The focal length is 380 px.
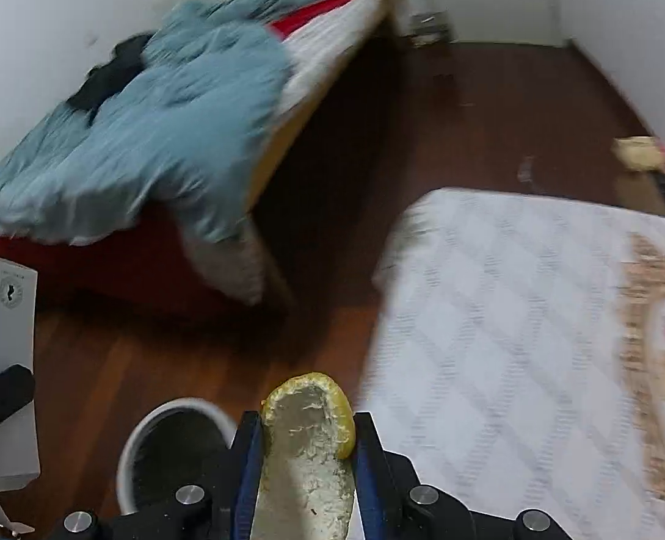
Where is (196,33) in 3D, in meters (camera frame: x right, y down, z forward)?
(-0.537, -1.022, 1.289)

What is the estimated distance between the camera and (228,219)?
62.1 centimetres

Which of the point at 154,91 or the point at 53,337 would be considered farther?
the point at 53,337

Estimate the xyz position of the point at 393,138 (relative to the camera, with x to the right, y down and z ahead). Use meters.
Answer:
(0.238, -0.511, 1.388)

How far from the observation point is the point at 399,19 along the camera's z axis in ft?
6.668

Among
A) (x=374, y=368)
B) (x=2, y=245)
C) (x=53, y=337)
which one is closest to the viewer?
(x=374, y=368)

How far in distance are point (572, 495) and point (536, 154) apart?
3.998 ft

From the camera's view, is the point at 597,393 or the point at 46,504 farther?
the point at 46,504

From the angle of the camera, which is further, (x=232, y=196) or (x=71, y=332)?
(x=71, y=332)

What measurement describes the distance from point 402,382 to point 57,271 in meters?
1.234

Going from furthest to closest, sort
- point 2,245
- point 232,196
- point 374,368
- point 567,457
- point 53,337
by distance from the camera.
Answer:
1. point 53,337
2. point 2,245
3. point 232,196
4. point 374,368
5. point 567,457

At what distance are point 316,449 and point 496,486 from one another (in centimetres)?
21.8

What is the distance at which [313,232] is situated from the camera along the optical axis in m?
1.147

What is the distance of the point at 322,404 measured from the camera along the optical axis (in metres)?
0.111

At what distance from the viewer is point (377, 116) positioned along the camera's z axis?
1538 millimetres

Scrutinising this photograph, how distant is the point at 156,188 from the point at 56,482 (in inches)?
38.23

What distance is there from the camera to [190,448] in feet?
2.028

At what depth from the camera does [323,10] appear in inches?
55.73

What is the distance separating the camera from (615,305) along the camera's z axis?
301 mm

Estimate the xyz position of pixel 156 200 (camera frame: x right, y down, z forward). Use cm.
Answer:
(-31.8, -13.7, 63.3)

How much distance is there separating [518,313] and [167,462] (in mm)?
629

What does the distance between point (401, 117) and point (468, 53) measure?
958mm

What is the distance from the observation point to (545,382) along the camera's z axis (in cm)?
27.9
